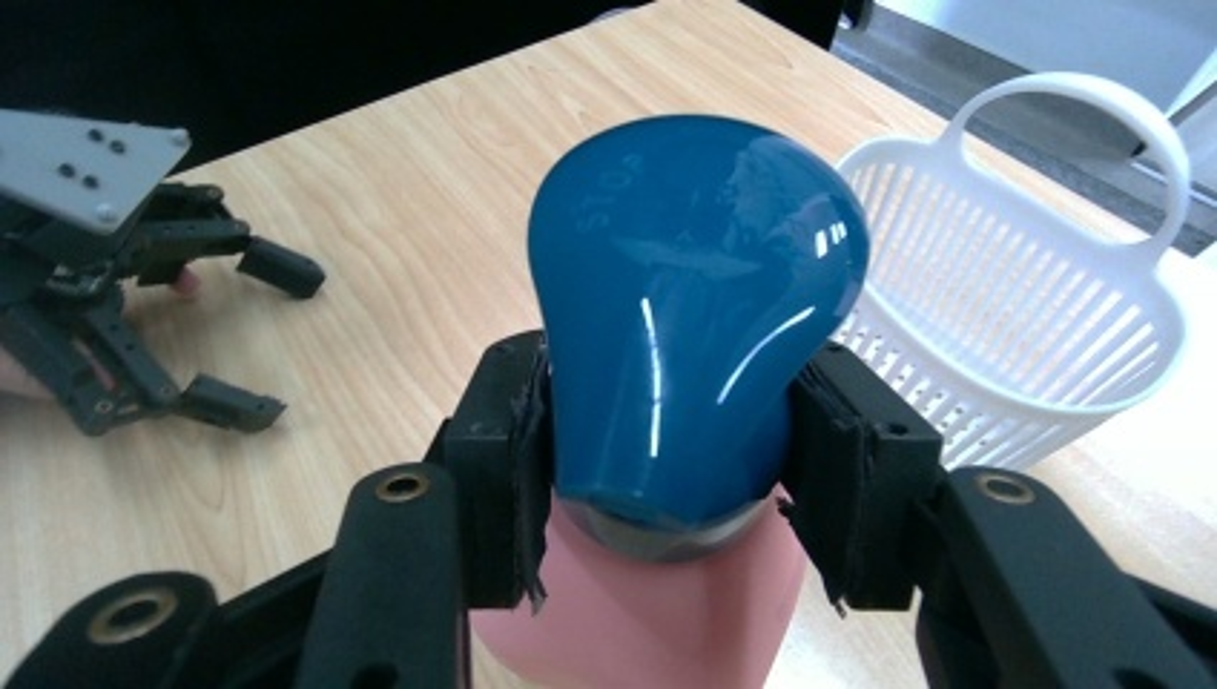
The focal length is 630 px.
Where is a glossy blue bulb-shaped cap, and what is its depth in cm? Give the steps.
Pixel: (698, 233)
Edges: (546, 322), (836, 322)
Size in pixels = 836 - 546 = 290 px
True size ≈ 3.6 cm
Depth = focal length · true size / size in pixels = 630 · 3.6 / 290 = 7.8 cm
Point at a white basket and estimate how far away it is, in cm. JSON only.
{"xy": [1017, 322], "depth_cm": 27.4}
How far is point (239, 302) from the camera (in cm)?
34.9
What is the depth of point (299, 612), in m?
0.065
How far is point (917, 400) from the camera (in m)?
0.227
